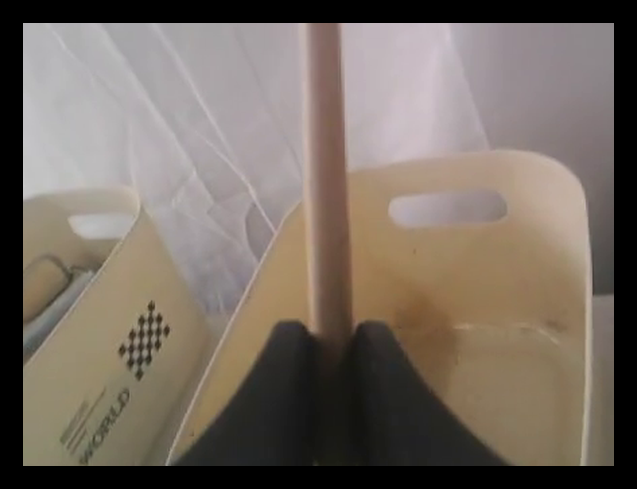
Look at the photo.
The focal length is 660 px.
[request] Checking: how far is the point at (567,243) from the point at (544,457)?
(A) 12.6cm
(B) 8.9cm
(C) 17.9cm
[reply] (A)
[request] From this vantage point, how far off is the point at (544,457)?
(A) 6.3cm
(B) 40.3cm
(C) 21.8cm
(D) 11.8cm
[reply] (B)
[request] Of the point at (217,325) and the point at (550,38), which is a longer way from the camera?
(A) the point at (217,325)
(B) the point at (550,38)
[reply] (A)
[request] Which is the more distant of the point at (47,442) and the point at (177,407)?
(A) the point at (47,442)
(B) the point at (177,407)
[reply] (B)
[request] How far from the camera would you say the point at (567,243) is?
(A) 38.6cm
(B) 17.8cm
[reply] (A)
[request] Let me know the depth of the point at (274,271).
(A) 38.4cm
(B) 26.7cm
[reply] (A)
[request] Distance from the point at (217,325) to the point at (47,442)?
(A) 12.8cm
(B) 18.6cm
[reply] (B)
